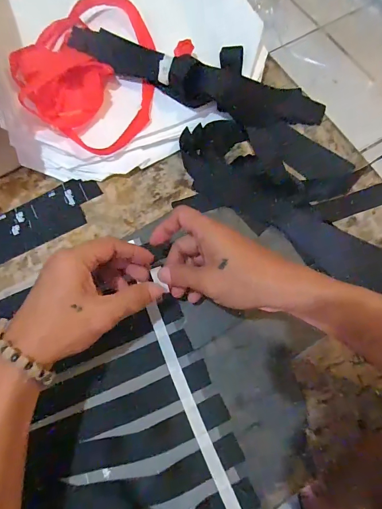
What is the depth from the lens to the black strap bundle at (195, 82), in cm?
42.5
